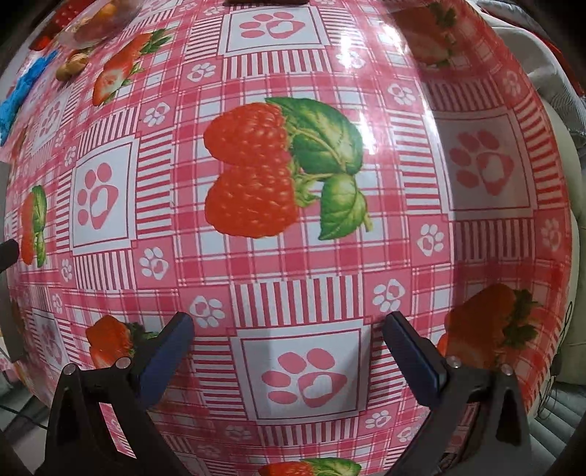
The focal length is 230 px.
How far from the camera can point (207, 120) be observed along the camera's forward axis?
109 millimetres

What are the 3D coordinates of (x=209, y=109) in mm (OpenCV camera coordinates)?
(-46, -83, 108)

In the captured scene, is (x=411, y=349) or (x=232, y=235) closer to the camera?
(x=411, y=349)

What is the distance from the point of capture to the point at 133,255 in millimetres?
112

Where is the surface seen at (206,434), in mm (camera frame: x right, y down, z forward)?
(-60, 137, 117)

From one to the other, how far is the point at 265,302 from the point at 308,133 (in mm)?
93

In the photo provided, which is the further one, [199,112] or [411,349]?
[199,112]

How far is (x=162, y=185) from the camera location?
110 millimetres

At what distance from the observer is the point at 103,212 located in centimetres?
11.0

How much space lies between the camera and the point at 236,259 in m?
0.113

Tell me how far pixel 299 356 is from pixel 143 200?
0.127 meters

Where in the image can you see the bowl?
(97,25)

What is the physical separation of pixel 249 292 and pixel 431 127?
0.496 ft

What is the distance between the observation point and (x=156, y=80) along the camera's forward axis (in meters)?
0.106

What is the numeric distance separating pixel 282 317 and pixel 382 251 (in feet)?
0.208

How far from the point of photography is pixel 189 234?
0.112 meters

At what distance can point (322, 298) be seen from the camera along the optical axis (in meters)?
0.114
